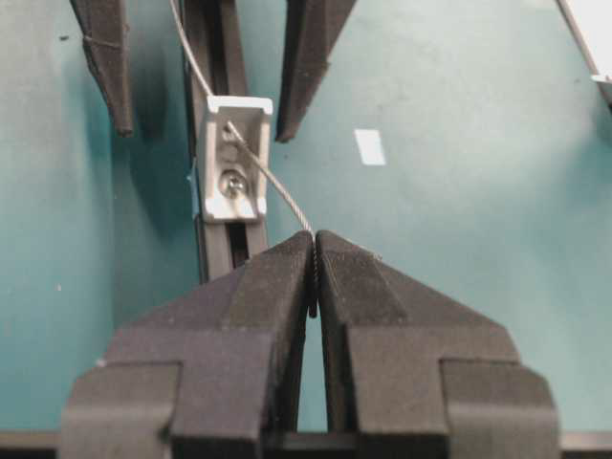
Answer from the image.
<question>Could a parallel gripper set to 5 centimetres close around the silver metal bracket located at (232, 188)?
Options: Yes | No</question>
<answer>Yes</answer>
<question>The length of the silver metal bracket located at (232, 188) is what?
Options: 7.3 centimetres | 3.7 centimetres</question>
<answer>3.7 centimetres</answer>
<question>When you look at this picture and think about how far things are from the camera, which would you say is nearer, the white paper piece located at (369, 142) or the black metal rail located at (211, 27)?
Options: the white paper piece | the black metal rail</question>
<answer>the black metal rail</answer>
